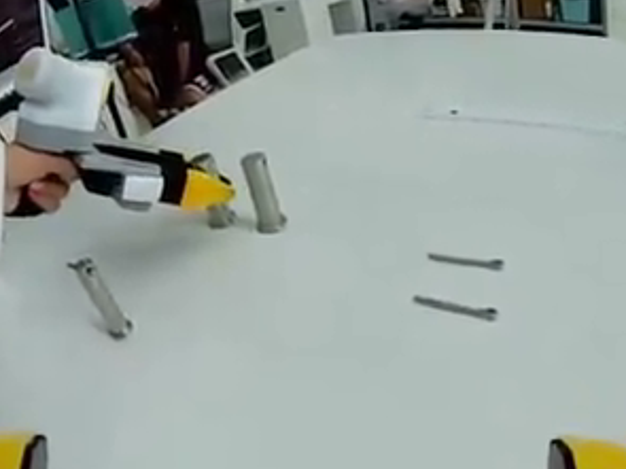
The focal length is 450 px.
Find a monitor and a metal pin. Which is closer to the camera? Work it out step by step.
Monitor: at (13, 22), depth ≈ 64.6 cm
Metal pin: at (272, 219), depth ≈ 36.6 cm
Compare the depths: 36.6 < 64.6
Answer: metal pin
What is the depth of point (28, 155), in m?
0.29
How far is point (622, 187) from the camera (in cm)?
29.8
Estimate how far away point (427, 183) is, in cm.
37.6
